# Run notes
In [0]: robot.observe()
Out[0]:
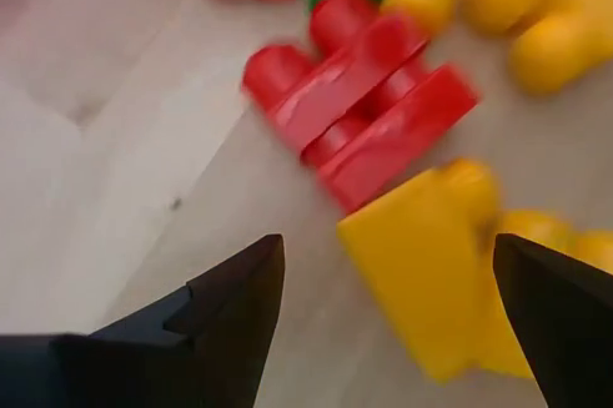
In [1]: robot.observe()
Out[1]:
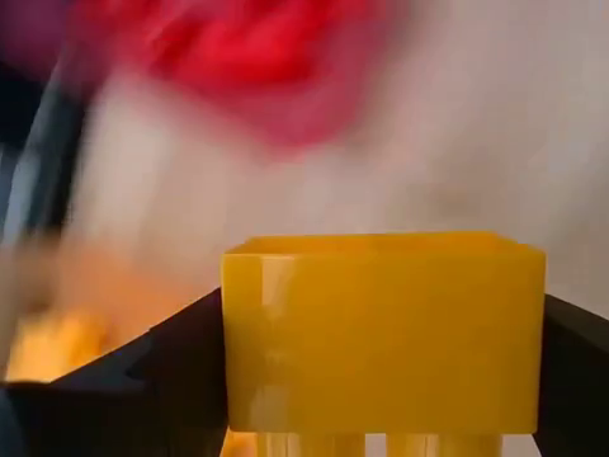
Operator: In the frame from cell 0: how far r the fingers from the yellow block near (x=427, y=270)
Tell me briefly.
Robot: 26 millimetres.
